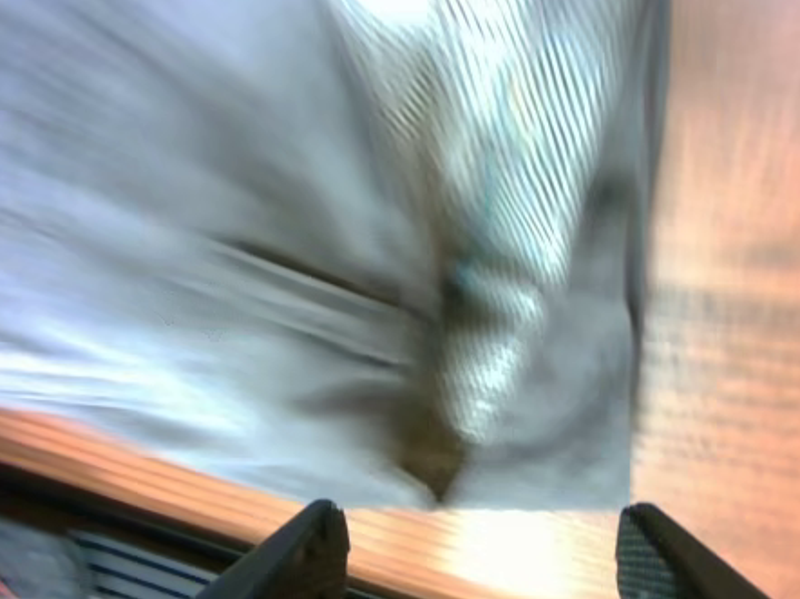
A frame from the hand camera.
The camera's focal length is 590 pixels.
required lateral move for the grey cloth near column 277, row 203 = left
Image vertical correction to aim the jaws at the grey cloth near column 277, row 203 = up
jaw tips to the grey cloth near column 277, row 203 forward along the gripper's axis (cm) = 10.4
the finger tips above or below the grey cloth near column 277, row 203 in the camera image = below
